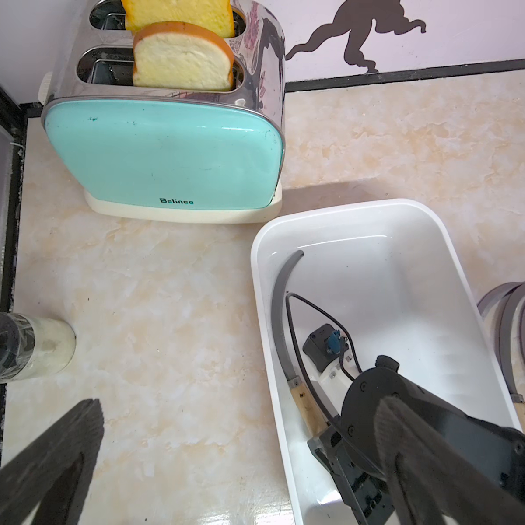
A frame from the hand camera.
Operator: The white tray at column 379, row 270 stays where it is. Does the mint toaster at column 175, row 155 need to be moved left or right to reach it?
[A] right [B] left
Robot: [A]
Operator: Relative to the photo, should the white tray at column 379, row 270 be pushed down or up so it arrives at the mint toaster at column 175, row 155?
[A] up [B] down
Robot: [A]
